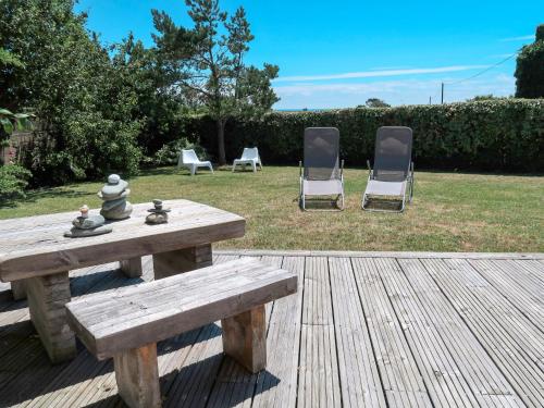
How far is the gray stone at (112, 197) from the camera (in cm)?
268.6
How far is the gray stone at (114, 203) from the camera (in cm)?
270.5
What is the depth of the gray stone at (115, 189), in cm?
266.4
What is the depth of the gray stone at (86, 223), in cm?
242.6
